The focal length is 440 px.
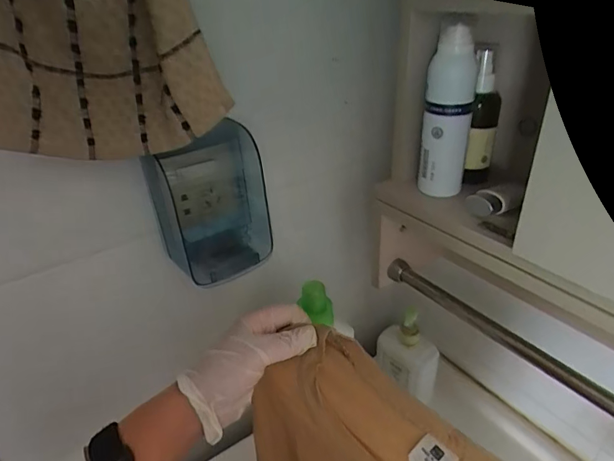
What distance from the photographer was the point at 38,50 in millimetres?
333

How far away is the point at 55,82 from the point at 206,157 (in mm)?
153

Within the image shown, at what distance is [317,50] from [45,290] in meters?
0.385

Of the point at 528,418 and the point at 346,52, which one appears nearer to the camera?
the point at 346,52

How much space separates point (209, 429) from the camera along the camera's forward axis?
33.7cm

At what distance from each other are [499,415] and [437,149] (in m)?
0.441

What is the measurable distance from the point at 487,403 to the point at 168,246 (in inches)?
20.78

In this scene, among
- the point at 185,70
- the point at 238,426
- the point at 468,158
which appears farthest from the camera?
the point at 238,426

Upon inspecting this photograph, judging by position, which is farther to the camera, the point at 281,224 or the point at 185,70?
the point at 281,224

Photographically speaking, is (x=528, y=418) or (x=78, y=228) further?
(x=528, y=418)

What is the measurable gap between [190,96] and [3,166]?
14.6 cm

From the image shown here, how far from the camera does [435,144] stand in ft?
1.476

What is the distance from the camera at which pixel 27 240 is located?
39.2 centimetres

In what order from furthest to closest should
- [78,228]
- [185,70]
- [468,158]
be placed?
[468,158], [78,228], [185,70]

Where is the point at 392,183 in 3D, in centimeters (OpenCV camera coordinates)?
(10.4, -5.7, 53.4)

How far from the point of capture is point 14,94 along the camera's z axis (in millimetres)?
299

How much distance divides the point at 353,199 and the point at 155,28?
16.57 inches

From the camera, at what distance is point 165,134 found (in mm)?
362

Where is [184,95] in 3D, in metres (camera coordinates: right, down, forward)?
(-0.098, -0.107, 0.346)

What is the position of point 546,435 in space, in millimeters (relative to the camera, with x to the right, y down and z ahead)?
(342, 293, 621)

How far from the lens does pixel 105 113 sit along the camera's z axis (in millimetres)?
349

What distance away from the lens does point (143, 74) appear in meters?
0.350

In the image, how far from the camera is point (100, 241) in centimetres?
43.4
